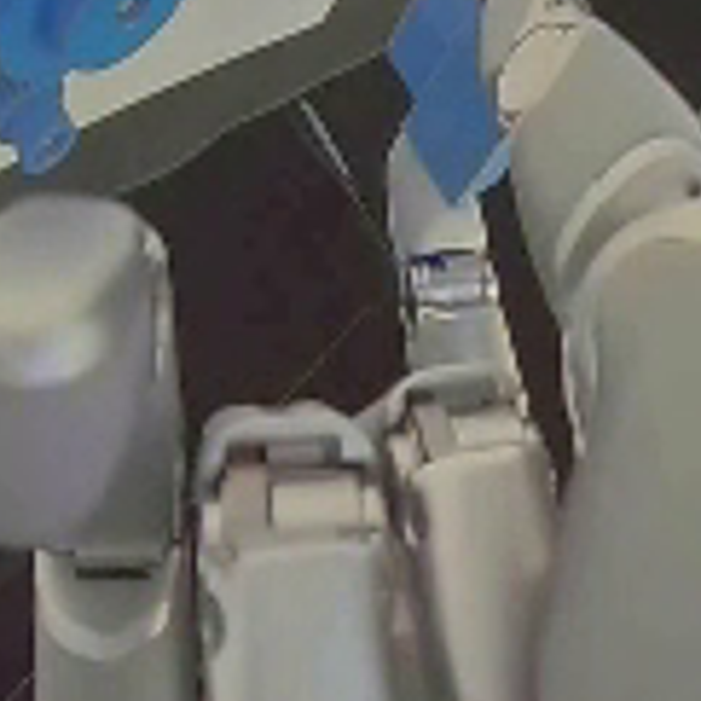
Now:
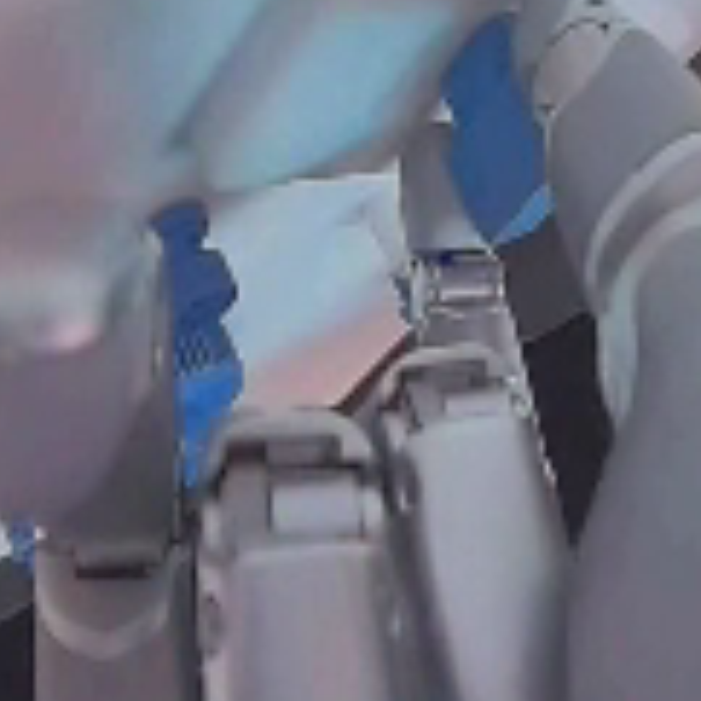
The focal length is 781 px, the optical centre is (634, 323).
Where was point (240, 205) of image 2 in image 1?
out of view
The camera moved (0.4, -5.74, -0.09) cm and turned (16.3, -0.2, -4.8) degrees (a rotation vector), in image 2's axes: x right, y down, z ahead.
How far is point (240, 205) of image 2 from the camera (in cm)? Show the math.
Match in image 1: out of view, so can't triangulate
Depth: about 13.8 cm
